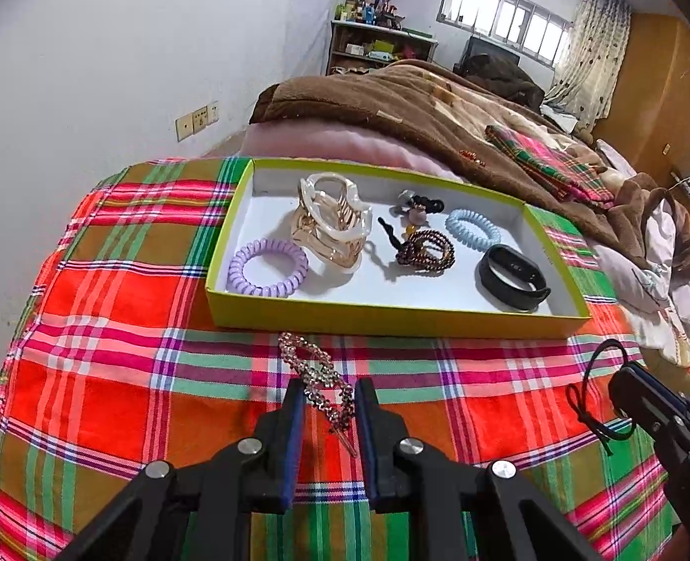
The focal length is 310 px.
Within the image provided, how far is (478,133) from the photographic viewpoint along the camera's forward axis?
2.198ft

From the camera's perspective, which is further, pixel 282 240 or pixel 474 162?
pixel 474 162

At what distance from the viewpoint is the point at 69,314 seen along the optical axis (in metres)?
0.145

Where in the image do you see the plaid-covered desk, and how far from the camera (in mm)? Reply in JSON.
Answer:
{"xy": [134, 414], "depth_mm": 121}

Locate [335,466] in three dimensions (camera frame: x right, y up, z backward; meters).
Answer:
(-0.004, -0.090, -0.130)

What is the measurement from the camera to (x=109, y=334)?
14.5 cm

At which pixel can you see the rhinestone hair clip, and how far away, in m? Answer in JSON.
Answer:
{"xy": [316, 369], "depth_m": 0.128}

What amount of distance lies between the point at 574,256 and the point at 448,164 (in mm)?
234

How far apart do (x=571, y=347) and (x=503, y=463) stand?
8.13 inches

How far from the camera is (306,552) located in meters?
0.098

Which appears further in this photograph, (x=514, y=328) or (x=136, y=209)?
(x=136, y=209)

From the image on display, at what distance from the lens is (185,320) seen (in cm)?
16.6

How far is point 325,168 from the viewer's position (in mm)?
255

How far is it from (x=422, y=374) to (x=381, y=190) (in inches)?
6.69

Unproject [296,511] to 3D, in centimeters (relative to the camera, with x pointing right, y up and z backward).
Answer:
(-2.1, -10.6, -11.1)

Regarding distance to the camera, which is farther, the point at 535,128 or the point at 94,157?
the point at 535,128

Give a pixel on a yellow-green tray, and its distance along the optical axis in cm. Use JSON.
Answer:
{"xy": [383, 322], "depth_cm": 16.6}

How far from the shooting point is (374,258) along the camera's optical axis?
0.739 ft

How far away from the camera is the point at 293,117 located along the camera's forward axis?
1.388ft

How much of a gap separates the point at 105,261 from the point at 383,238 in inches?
8.65
